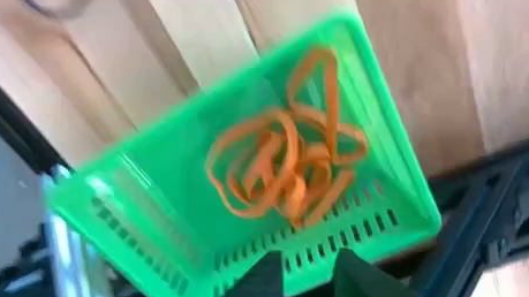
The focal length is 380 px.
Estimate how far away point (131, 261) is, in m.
0.192
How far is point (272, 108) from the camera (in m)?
0.198
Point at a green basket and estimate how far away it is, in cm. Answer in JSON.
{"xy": [138, 202], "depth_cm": 21.2}
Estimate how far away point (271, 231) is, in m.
0.236
